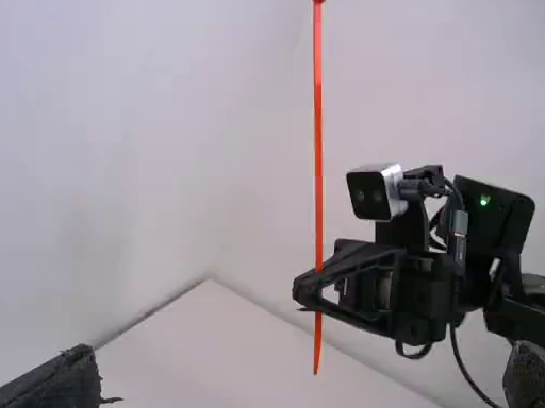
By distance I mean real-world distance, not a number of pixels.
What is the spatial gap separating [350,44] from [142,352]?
74.7 centimetres

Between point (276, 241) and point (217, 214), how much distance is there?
163 mm

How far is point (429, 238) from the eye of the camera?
317 mm

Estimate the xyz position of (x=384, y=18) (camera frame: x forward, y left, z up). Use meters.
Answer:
(0.873, -0.239, 0.394)

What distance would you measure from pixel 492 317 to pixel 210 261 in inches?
30.93

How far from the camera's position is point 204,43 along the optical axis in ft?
2.08

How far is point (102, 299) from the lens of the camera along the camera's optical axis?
67.3 cm

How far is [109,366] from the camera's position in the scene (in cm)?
67.4

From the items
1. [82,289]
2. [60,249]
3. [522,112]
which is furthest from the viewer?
[522,112]

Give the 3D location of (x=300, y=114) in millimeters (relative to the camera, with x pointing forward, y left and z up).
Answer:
(962, -66, 207)

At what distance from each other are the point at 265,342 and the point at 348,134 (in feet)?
1.63

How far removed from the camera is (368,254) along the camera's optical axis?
11.84 inches

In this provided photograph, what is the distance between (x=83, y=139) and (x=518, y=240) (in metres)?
0.47

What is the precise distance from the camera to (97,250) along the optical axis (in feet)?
2.00

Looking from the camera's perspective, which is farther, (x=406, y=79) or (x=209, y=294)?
(x=209, y=294)

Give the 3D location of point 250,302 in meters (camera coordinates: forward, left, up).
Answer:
(1.045, 0.054, -0.247)

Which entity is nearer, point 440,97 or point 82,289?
point 82,289

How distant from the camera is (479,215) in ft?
1.10

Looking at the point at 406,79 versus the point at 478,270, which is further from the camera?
the point at 406,79

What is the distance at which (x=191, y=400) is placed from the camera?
0.67m

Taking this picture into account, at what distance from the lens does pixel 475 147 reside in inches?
33.37

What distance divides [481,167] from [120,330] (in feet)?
2.58

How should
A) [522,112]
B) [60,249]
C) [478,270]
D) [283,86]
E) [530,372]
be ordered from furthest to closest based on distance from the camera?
1. [283,86]
2. [522,112]
3. [60,249]
4. [478,270]
5. [530,372]
